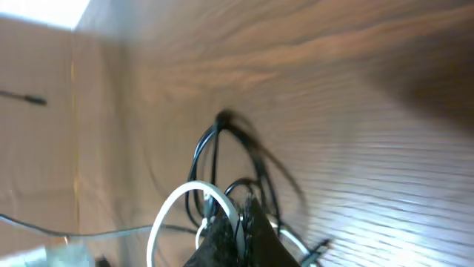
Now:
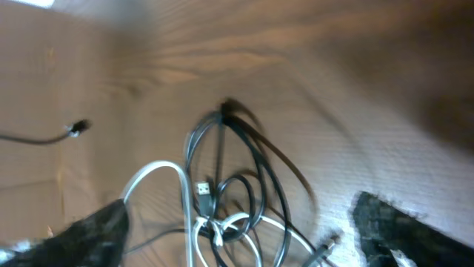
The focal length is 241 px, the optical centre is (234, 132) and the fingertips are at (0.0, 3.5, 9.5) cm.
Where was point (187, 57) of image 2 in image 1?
[195, 74]
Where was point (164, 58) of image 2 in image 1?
[175, 74]
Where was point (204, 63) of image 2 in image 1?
[209, 78]
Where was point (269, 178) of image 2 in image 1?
[266, 184]
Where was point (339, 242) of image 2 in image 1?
[330, 246]
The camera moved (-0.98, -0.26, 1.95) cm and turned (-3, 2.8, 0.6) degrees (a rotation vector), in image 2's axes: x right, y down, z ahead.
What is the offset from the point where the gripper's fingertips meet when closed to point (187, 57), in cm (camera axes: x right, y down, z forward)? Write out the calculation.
Same point in image 1: (195, 74)
Lens distortion: small
Corrected for the turn = (195, 74) rotated by (3, -2.8, -0.6) degrees = (181, 60)
Parallax in x = 181 - 187 = -6 px, too small to triangulate
Estimated depth ≈ 26.4 cm
Right of the camera ≈ -5.3 cm
Down from the camera ≈ -8.2 cm
Offset = (right, down, depth) - fingertips = (-5.3, -8.2, 26.4) - (0.0, 3.5, 9.5) = (-5.3, -11.7, 16.9) cm
Between the fingers? no
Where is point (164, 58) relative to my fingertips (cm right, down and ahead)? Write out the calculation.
Same point in image 1: (175, 74)
Lens distortion: small
Corrected for the turn = (175, 74) rotated by (3, -2.8, -0.6) degrees = (161, 60)
Parallax in x = 161 - 164 = -3 px, too small to triangulate
Estimated depth ≈ 29.7 cm
Right of the camera = (x - centre x) · depth / focal length = (164 - 234) · 29.7 / 241 = -8.6 cm
Down from the camera = (y - centre y) · depth / focal length = (58 - 132) · 29.7 / 241 = -9.1 cm
Offset = (right, down, depth) - fingertips = (-8.6, -9.1, 29.7) - (0.0, 3.5, 9.5) = (-8.6, -12.6, 20.2) cm
Between the fingers? no
